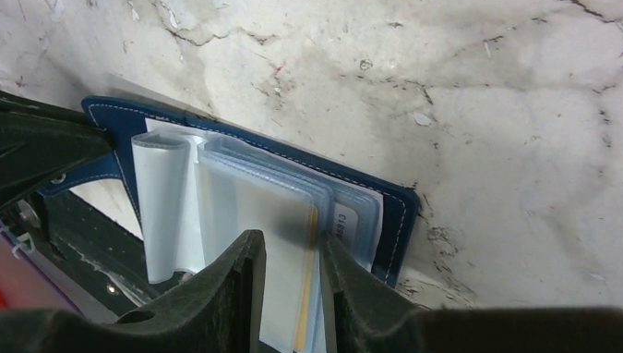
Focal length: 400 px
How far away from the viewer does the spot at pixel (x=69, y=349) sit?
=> 3.4 cm
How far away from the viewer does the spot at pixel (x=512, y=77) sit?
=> 10.1 cm
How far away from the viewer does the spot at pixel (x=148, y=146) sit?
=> 16.8 cm
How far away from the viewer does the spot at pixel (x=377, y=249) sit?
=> 14.7 cm
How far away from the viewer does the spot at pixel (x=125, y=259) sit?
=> 28.7 cm
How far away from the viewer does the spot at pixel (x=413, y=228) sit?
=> 13.8 cm
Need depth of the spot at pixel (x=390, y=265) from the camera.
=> 14.7 cm
